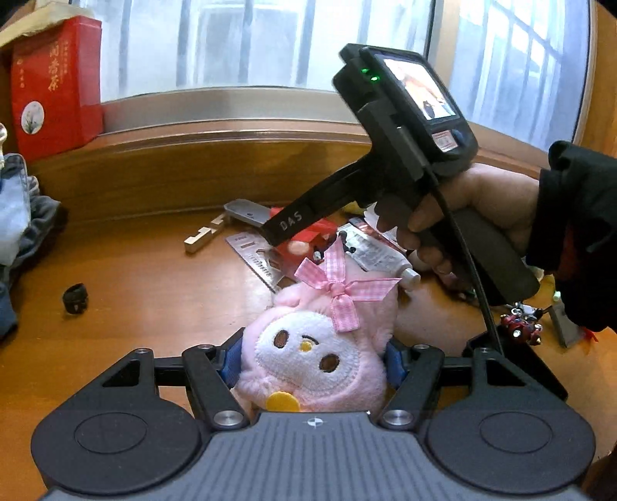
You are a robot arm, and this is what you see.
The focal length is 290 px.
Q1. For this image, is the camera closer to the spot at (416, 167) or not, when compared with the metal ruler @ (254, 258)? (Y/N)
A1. Y

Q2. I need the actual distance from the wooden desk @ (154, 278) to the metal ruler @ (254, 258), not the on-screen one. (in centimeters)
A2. 9.6cm

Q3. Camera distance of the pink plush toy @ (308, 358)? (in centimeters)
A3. 11.1cm

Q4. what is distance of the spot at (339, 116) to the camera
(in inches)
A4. 17.4in

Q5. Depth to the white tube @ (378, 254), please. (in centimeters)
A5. 27.6cm

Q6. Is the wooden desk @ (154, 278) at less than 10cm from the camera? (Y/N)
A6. N

